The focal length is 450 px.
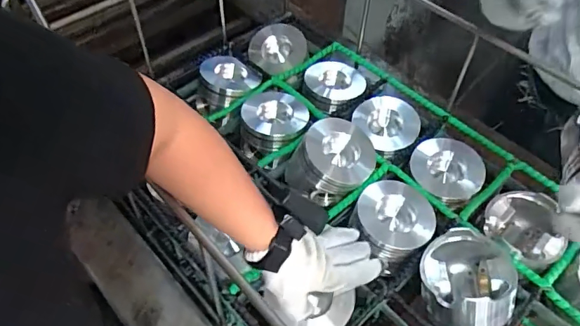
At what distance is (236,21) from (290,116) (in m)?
0.544

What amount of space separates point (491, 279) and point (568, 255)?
138mm

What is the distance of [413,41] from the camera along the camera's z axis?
149.9 cm

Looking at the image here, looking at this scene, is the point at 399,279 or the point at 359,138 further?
the point at 359,138

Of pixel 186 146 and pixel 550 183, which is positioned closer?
pixel 186 146

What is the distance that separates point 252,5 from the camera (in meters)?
1.149

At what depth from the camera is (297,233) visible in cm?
49.5

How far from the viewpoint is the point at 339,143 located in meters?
0.680

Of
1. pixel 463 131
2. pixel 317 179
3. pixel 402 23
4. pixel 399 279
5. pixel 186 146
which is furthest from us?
pixel 402 23

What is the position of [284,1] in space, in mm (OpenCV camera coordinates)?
(-15, -399, 1114)

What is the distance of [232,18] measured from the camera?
119.1 cm

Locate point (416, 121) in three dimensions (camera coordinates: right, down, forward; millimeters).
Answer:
(208, -68, 745)

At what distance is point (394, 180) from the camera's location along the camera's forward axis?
2.220 feet

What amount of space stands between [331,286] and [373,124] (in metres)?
0.314

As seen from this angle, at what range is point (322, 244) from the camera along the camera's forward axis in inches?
22.01

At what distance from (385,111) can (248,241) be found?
0.387 metres

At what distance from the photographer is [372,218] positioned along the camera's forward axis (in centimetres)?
69.8

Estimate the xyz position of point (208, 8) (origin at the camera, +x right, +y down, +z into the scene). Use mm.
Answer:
(-207, -393, 1152)

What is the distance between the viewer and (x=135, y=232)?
2.232 ft

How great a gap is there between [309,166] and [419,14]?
0.925 meters

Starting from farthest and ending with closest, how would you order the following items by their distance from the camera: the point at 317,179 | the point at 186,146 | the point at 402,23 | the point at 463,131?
1. the point at 402,23
2. the point at 463,131
3. the point at 317,179
4. the point at 186,146

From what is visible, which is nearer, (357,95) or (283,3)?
(357,95)

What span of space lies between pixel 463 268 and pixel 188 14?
916 millimetres
